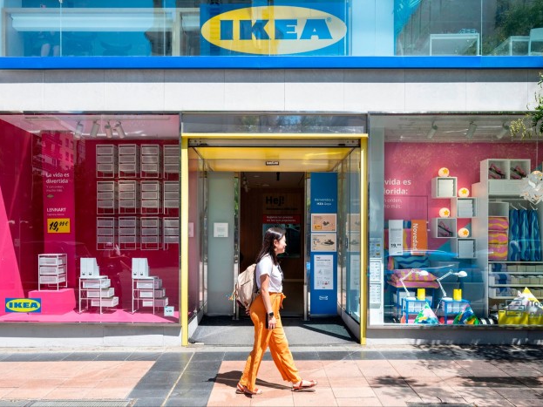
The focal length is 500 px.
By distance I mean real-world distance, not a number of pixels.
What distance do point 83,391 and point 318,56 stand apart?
17.4ft

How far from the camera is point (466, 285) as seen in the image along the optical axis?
770 centimetres

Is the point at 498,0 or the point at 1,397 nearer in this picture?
the point at 1,397

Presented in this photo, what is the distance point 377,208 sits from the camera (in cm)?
738

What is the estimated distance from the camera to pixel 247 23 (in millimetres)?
7312

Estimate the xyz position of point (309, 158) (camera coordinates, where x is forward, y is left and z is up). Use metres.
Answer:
(8.51, -0.66, 0.78)

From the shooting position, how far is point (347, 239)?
8.52 metres

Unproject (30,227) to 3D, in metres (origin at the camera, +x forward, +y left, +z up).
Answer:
(7.75, 3.75, -0.38)

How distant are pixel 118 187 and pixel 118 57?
2.03m

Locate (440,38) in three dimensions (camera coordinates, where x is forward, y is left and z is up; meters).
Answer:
(7.33, -2.50, 2.44)

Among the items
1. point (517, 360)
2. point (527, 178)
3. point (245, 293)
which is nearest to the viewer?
point (245, 293)

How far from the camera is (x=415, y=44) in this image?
725cm

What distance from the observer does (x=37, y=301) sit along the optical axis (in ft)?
24.5

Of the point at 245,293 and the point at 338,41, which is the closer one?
the point at 245,293

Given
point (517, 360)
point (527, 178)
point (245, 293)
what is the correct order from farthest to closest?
point (527, 178), point (517, 360), point (245, 293)

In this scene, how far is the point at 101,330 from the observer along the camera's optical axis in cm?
720

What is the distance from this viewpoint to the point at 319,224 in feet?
29.7

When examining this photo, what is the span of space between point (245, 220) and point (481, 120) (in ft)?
16.7

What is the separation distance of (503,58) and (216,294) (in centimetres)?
614

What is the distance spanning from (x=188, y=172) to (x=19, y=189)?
103 inches

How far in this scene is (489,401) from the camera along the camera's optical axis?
199 inches

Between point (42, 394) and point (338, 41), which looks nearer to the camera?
point (42, 394)

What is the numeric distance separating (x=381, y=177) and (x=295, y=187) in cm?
303
